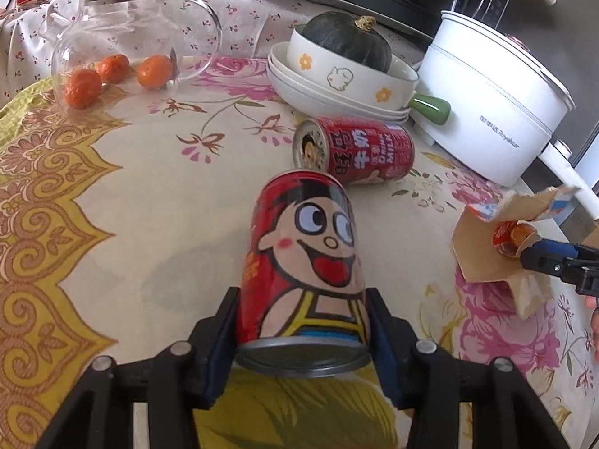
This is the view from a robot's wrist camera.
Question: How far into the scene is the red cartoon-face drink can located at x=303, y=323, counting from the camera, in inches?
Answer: 3.1 in

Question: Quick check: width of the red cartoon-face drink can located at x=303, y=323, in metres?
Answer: 0.045 m

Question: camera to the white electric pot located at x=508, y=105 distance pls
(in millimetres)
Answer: 227 mm

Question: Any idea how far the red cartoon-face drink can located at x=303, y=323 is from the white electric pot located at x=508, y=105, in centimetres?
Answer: 32.0 cm

